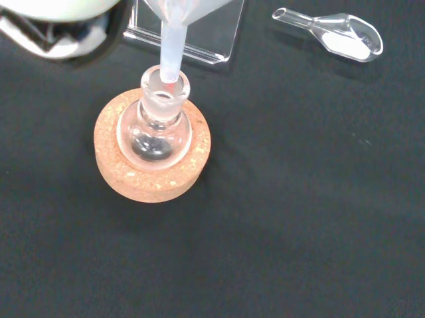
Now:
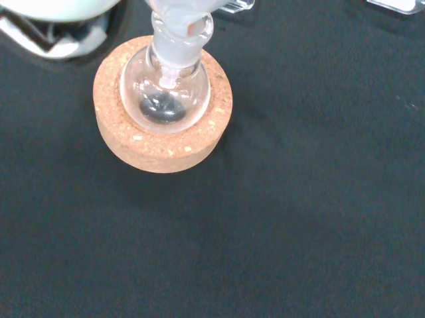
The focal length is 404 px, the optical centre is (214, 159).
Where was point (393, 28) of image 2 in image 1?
[350, 74]
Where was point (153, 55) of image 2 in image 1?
[143, 110]
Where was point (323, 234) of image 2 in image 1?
[288, 253]
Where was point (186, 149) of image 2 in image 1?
[171, 183]
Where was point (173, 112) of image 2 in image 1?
[161, 152]
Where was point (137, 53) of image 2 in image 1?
[131, 105]
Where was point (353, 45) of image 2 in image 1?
[315, 90]
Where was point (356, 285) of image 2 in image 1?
[317, 297]
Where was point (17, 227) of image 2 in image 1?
[28, 251]
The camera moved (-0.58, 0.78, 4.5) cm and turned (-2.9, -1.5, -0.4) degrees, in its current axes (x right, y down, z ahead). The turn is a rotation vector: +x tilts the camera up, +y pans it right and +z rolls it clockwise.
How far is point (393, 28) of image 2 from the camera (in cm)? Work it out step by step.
Match in image 1: (350, 74)
Lens distortion: small
Corrected for the turn = (350, 74) rotated by (2.9, 1.5, 0.4) degrees = (364, 53)
Shift in x = 364 − 393 = -29 px
Pixels from centre = 364 − 214 = 150 px
Depth = (focal length × move right − pixels from centre × move ahead) ÷ shift = (404 × (-0.58) − 150 × 4.5) ÷ (-29) = (-234.32 − 675) ÷ (-29) = -909.32 ÷ (-29) = 31.4 cm
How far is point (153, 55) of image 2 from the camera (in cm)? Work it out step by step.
Match in image 1: (143, 110)
Lens distortion: small
Corrected for the turn = (143, 110) rotated by (2.9, 1.5, 0.4) degrees = (154, 89)
Shift in y = 89 − 55 = 34 px
Pixels from centre = 89 − 159 = -70 px
Depth = (focal length × move down − pixels from centre × move ahead) ÷ shift = (404 × 0.78 − (-70) × 4.5) ÷ 34 = (315.12 − (-315)) ÷ 34 = 630.12 ÷ 34 = 18.5 cm
